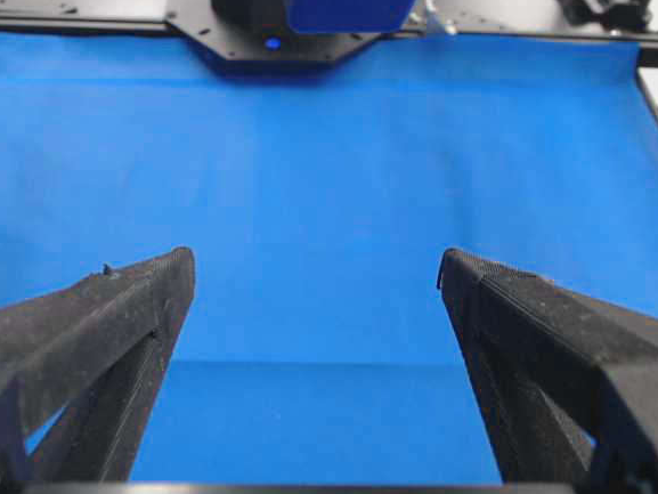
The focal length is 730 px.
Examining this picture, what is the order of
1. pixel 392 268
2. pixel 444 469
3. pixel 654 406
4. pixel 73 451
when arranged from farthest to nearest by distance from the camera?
pixel 392 268 > pixel 444 469 > pixel 73 451 > pixel 654 406

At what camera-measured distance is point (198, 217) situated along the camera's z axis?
479 millimetres

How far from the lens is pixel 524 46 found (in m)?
0.595

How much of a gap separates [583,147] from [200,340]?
12.81 inches

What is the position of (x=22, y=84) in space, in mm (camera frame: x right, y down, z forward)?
(-238, -126, 553)

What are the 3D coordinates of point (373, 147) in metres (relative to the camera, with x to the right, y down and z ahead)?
(0.033, -0.073, 0.534)

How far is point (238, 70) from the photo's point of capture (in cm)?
57.3

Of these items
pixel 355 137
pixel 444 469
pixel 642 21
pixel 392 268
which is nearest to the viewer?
pixel 444 469

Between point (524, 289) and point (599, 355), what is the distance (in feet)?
0.106

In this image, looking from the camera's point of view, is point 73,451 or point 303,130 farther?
point 303,130

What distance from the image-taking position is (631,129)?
1.874 ft

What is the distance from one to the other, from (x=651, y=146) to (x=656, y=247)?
10.7cm

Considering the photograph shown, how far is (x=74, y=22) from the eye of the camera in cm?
59.5

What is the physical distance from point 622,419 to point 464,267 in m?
0.060

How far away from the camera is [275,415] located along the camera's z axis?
1.284ft

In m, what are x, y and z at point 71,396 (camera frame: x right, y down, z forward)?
(-0.038, 0.022, 0.105)

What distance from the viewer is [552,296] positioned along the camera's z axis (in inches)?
4.82

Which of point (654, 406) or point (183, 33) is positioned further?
point (183, 33)

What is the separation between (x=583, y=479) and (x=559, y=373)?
1.4 centimetres

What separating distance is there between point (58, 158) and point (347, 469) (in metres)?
0.298

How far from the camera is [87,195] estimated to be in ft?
1.590

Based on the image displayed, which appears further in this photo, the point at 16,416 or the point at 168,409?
the point at 168,409

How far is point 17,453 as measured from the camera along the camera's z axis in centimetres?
9.1
